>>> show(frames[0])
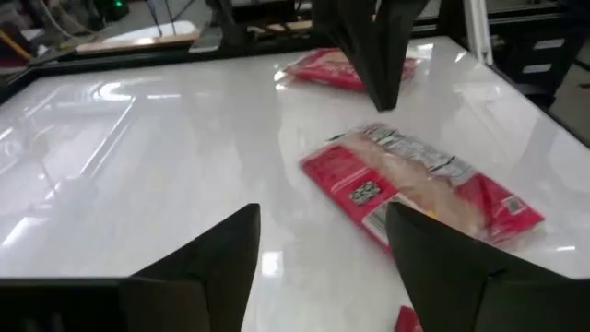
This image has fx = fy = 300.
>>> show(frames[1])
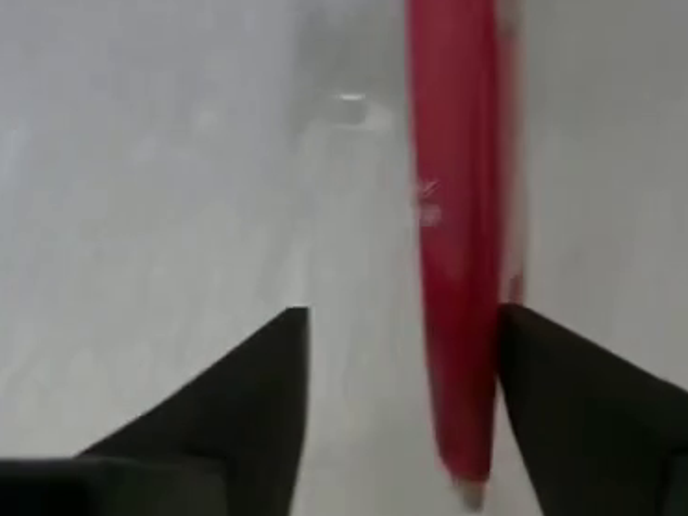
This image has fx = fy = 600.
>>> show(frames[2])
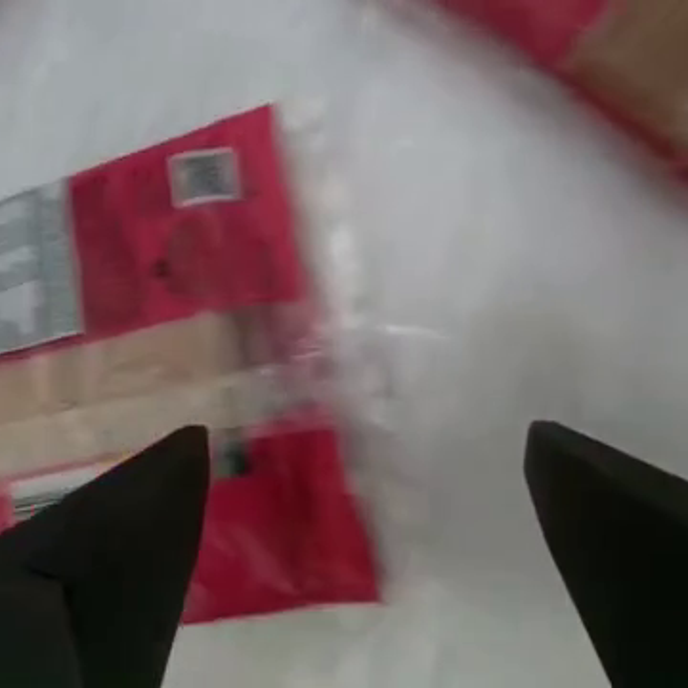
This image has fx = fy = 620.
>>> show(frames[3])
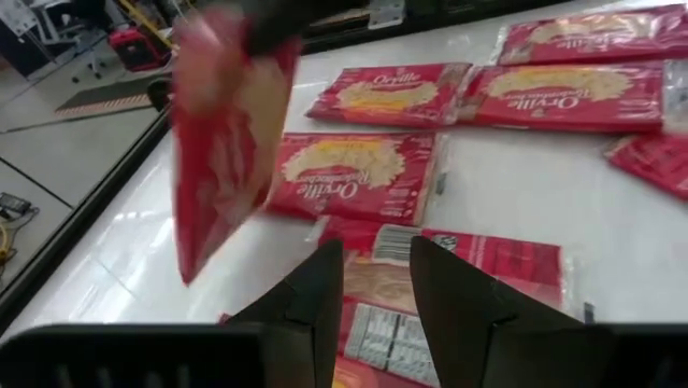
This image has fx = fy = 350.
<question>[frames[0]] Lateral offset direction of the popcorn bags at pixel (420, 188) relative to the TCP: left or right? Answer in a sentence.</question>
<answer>To line up with the popcorn bags at pixel (420, 188), the gripper must shift right.</answer>
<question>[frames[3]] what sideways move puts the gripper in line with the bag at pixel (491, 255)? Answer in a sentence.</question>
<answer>The left/right displacement of the bag at pixel (491, 255) relative to the tool tip is 78 mm right.</answer>
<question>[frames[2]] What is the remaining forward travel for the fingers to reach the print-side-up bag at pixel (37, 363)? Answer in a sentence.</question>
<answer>The approach-axis offset between the TCP and the print-side-up bag at pixel (37, 363) is 38 mm.</answer>
